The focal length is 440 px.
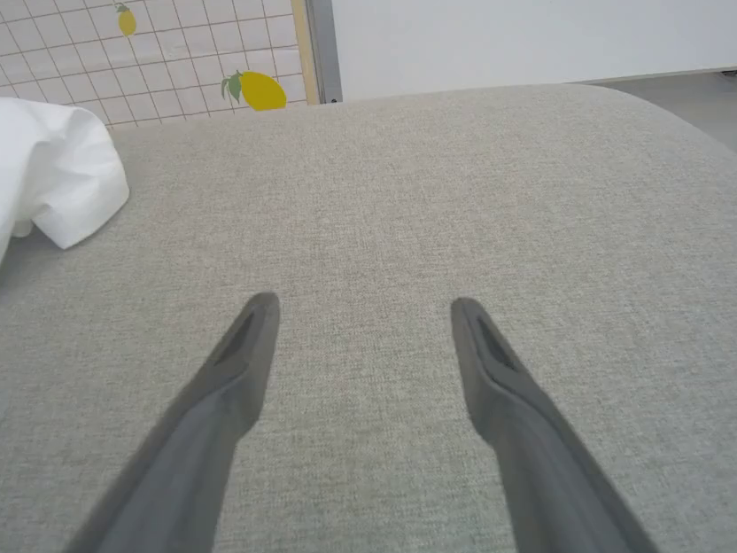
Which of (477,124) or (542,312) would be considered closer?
(542,312)

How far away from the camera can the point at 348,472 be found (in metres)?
0.142

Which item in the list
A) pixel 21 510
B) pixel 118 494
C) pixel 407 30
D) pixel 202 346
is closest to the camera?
pixel 118 494

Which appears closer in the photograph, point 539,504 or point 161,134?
point 539,504

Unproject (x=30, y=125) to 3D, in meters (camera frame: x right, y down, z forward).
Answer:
(-0.174, -0.078, 0.212)

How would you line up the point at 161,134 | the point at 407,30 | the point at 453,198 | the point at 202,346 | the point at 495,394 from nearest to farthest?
the point at 495,394 → the point at 202,346 → the point at 453,198 → the point at 161,134 → the point at 407,30

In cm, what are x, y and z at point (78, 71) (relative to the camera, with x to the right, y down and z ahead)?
(-52.7, -37.4, 75.2)

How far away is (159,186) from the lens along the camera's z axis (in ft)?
0.885

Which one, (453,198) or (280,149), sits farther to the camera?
(280,149)

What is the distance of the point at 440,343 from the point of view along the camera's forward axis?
0.586 feet

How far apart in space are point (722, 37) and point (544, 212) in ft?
4.032

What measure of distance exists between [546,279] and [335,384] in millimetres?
109

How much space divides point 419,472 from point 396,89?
1025 mm

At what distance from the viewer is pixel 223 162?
0.292 metres

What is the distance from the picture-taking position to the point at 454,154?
28.8cm

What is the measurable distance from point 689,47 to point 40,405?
4.602ft

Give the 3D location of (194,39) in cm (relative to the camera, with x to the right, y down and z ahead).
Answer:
(-30.7, -41.9, 74.4)

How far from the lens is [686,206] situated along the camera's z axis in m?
0.251

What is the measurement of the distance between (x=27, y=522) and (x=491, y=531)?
0.465 feet

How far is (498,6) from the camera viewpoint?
3.089 feet

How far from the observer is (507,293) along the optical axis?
0.648 ft

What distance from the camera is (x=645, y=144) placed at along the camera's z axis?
304mm
